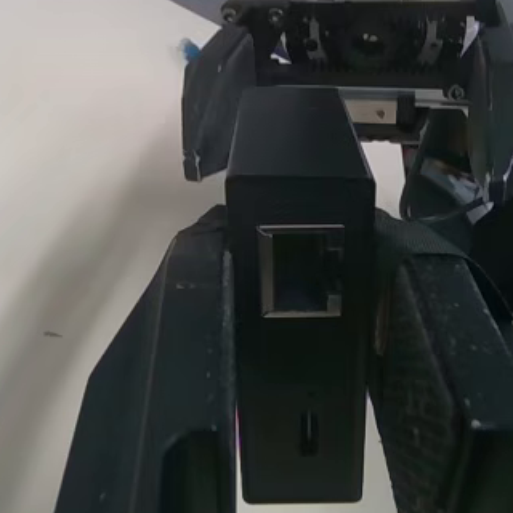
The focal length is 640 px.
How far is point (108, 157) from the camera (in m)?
0.342
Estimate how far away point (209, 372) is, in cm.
6.2
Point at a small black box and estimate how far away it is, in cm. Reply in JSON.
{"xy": [300, 183], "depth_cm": 8.0}
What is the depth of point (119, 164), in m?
0.340
